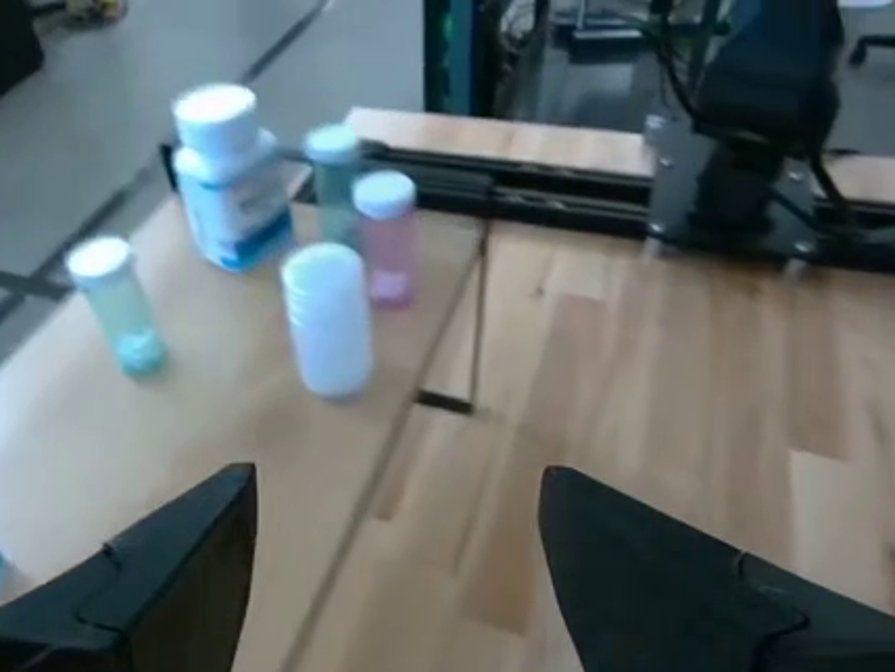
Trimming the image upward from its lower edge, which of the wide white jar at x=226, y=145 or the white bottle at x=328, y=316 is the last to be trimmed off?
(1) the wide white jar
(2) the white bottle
1
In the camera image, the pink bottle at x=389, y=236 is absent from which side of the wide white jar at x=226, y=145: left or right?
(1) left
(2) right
1
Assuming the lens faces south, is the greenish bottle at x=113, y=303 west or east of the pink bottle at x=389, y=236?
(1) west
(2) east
2
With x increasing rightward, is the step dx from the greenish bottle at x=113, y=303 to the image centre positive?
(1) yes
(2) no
1
